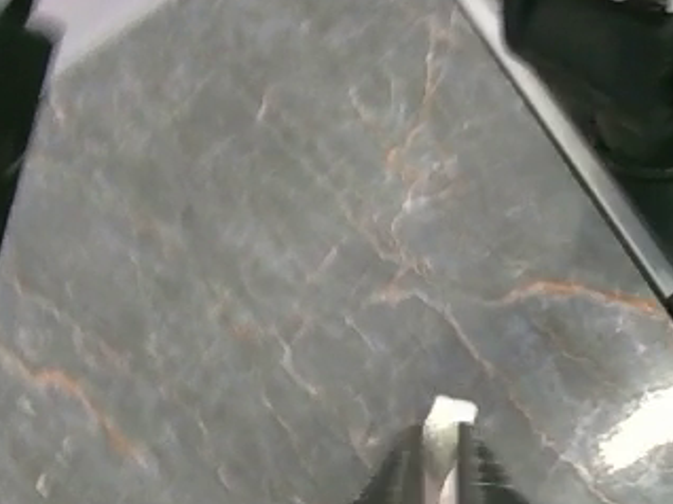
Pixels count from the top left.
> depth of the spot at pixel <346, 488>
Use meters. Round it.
Relative to the camera, the spot at pixel <346, 488> sits at a depth of 0.39 m.
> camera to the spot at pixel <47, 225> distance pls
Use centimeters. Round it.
The spot at pixel <47, 225> has a depth from the camera of 51 cm.
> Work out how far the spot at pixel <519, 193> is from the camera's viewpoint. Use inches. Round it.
Measured from the camera, the spot at pixel <519, 193> is 16 in away.
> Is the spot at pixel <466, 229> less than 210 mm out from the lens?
no
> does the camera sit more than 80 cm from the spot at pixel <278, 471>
no
